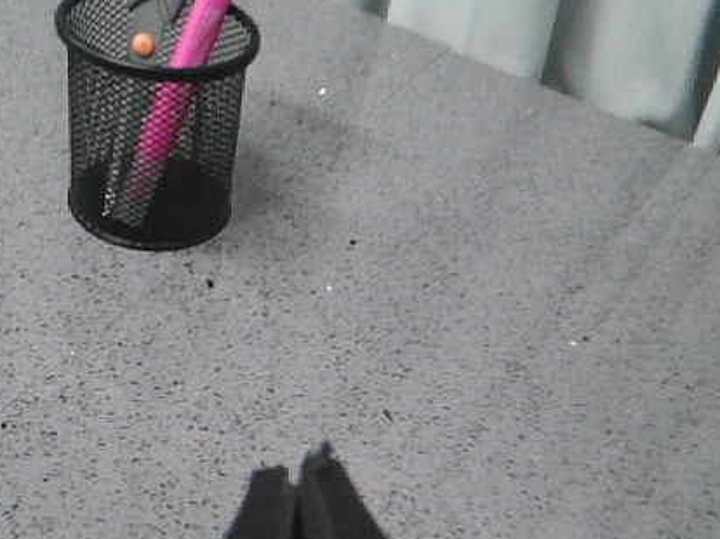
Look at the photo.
> Which one's nearer, the surface at x=633, y=188 or the surface at x=517, y=404? Answer in a sentence.
The surface at x=517, y=404 is closer to the camera.
> Estimate how far from the lens the surface at x=33, y=473 is. No need to be exact. Tell me briefly.
Maybe 29 centimeters.
> Roughly how much farther back than the surface at x=272, y=332 is the surface at x=479, y=58? No need to be exact. Tell me briefly.
Roughly 28 centimeters farther from the camera.
> How far back from the lens is the surface at x=653, y=319? No need to be exact. Tell me briefly.
Roughly 45 centimeters.
> What is the Euclidean distance between the surface at x=633, y=188 and the surface at x=272, y=332? No need to be exact. Tell me briefly.
~28 centimeters
> please estimate depth for the surface at x=522, y=458
No need to be exact. Answer in a sentence.
The surface at x=522, y=458 sits about 35 centimeters away.
